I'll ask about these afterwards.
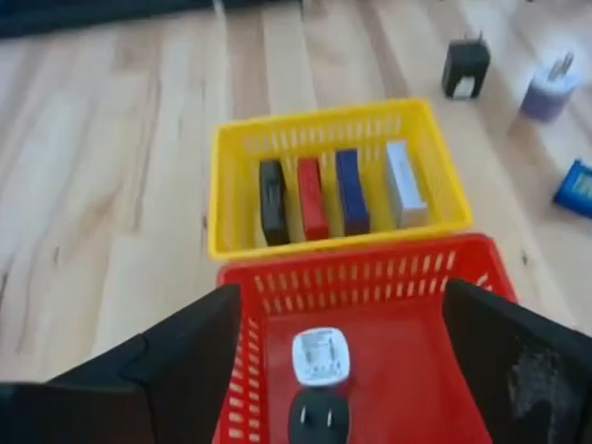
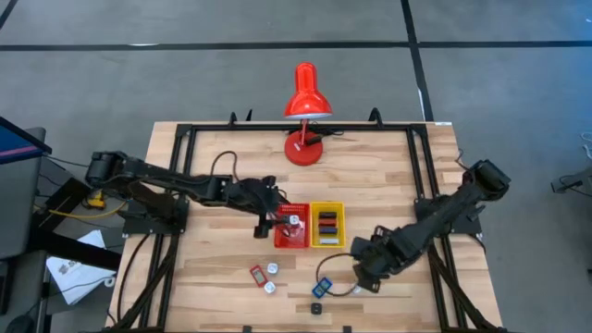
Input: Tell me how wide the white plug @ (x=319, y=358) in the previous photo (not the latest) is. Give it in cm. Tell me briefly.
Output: roughly 3.0 cm
